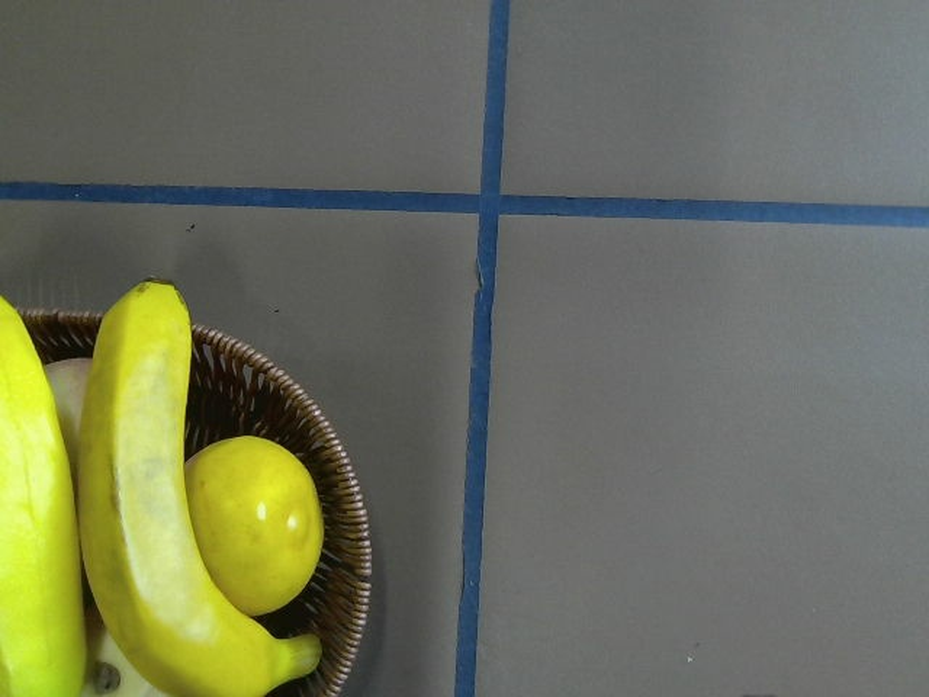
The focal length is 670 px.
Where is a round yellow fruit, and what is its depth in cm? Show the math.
Location: (256, 523)
Endpoints: (231, 439), (286, 604)
Apparent size = sqrt((286 - 231)^2 + (604 - 439)^2) = 174 px
True size: about 7.6 cm
Distance from the camera = focal length * true size / apparent size = 670 * 7.6 / 174 = 29.3 cm
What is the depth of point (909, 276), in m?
0.335
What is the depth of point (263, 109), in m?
0.359
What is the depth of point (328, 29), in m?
0.357
